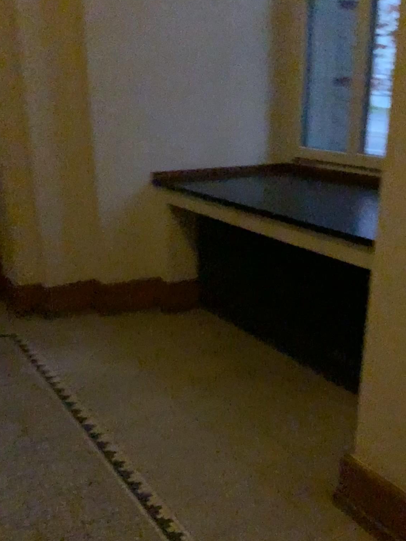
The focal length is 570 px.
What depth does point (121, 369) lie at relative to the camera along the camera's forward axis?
3.16 meters

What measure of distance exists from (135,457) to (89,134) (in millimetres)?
2149

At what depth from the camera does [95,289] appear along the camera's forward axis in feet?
13.0

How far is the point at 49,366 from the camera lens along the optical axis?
3.20m

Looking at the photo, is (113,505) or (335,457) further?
(335,457)

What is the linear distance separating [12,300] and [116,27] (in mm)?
1955

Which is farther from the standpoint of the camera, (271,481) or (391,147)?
(271,481)

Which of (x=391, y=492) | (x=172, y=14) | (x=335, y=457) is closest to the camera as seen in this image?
(x=391, y=492)

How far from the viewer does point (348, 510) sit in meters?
2.05

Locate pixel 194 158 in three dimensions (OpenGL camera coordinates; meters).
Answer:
(-0.06, 0.77, -3.94)

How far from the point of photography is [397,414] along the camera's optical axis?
72.7 inches

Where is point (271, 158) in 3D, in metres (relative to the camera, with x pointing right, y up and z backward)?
(0.50, 0.81, -4.16)

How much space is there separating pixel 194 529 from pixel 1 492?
0.77m

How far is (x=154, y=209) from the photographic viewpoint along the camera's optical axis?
3.91 meters

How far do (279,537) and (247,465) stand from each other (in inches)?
16.4

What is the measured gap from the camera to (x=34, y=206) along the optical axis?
379 centimetres

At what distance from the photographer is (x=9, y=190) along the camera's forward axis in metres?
3.89

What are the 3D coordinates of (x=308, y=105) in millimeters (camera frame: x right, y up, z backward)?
(751, 1171, -4078)

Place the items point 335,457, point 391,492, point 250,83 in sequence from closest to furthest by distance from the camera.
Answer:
point 391,492, point 335,457, point 250,83

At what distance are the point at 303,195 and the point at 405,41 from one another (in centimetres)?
243

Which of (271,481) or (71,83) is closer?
(271,481)

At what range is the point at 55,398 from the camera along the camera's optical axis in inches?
113

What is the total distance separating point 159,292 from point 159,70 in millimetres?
1458
